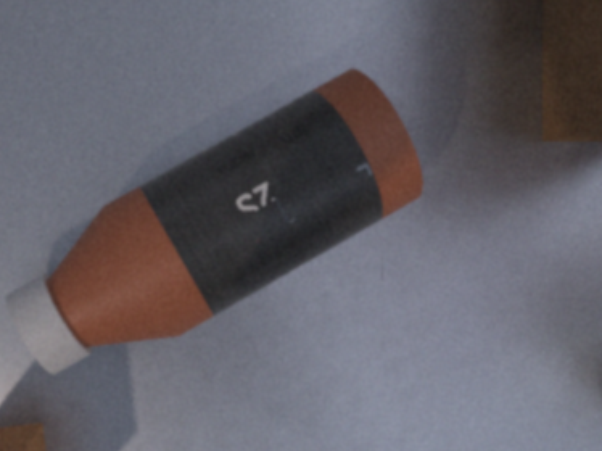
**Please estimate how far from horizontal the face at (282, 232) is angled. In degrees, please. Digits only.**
25

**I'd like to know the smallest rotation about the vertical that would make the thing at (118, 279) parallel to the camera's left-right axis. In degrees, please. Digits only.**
29

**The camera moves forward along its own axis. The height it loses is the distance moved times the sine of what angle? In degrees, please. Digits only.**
80

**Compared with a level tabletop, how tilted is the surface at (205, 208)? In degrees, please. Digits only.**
18

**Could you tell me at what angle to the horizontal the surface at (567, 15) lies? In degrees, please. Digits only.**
90

